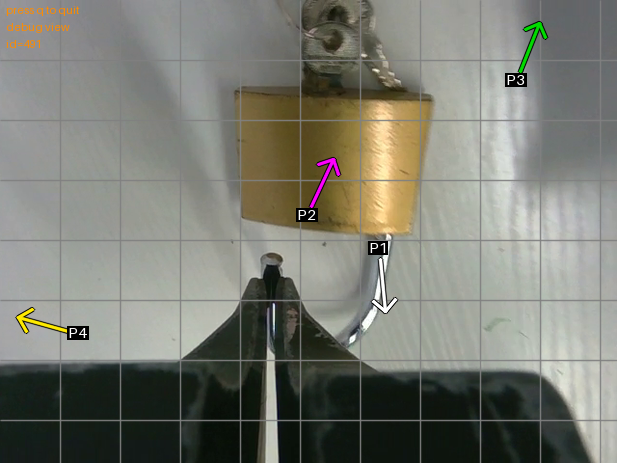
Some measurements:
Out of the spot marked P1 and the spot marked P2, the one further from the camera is the spot marked P1.
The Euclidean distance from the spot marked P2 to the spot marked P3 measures 7 cm.
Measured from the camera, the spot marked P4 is 24 cm away.
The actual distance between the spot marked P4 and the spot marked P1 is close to 22 cm.
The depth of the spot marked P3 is 13 cm.
